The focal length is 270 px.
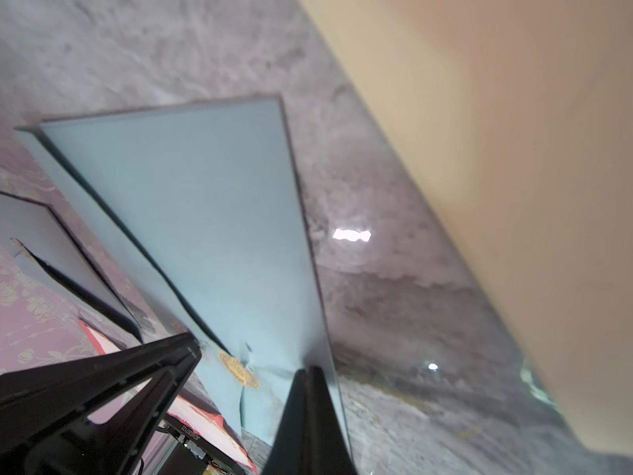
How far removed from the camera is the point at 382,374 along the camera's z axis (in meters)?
0.079

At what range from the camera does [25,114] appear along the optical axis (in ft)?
0.289

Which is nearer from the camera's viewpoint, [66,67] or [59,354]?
[66,67]

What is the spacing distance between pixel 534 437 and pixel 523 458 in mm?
12

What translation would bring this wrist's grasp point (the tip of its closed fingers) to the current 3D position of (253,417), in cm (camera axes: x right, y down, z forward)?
(-3.8, 6.0, 7.7)

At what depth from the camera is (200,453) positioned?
439 mm

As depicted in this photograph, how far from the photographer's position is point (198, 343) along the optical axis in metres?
0.140

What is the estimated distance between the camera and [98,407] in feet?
0.358

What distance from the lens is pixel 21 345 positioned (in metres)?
0.477

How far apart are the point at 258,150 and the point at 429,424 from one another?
0.288 feet

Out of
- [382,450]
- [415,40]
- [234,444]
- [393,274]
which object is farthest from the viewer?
[234,444]

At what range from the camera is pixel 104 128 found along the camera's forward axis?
0.232 feet

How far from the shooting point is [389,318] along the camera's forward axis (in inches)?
2.50

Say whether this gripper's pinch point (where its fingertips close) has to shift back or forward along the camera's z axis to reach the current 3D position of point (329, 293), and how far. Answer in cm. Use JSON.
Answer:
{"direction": "back", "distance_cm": 2.7}

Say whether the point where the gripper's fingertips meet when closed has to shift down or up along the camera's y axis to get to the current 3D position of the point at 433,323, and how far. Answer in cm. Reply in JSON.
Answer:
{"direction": "up", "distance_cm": 3.2}

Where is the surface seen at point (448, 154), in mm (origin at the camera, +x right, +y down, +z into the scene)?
(18, -11, 37)

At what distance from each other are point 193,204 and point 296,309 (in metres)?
0.040

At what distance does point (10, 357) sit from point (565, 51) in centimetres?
76.3

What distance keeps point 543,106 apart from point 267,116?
38 millimetres

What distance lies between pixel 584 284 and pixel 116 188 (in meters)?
0.117

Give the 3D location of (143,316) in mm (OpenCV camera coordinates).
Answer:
(-113, 47, 169)

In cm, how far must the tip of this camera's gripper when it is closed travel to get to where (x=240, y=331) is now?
3.2

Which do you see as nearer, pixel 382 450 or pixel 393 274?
pixel 393 274

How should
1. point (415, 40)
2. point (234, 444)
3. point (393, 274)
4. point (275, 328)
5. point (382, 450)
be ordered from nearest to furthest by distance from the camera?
point (415, 40)
point (393, 274)
point (275, 328)
point (382, 450)
point (234, 444)

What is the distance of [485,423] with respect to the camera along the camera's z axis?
0.070 meters

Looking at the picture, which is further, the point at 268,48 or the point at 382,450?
the point at 382,450

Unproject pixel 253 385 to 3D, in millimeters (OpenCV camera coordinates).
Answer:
(-33, 70, 136)
